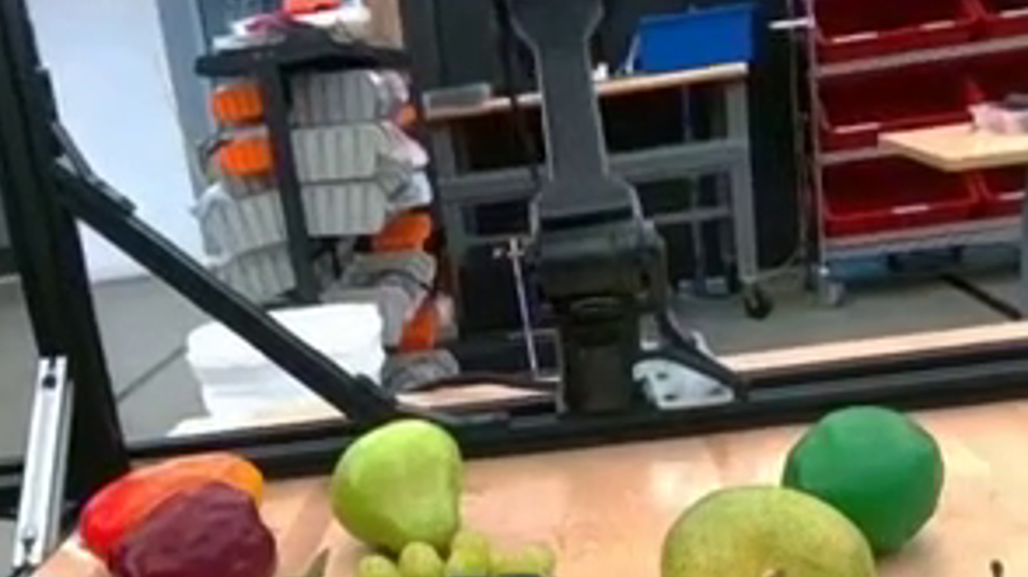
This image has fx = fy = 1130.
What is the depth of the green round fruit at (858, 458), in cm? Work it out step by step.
True size ≈ 6.3 cm
Endpoints: (816, 428), (931, 512)
Apparent size = √((931 - 816)² + (512 - 428)²) = 142 px
Depth = focal length × true size / apparent size = 1130 × 6.3 / 142 = 50.1 cm
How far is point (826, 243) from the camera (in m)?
4.07
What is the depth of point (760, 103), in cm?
417.1
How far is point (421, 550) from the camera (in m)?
0.48
